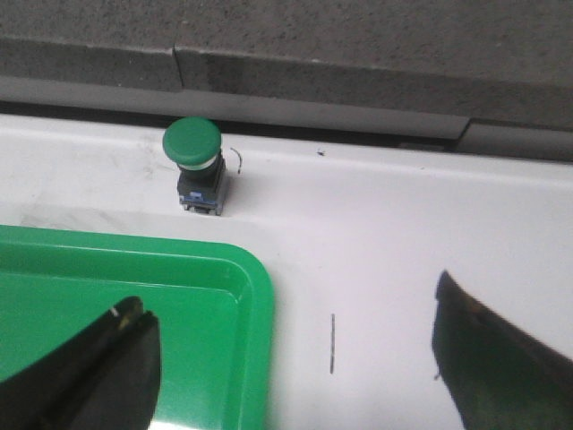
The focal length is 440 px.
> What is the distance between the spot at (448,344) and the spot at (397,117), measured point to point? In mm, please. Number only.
275
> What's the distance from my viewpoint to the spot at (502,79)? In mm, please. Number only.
296
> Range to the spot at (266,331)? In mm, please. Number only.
270
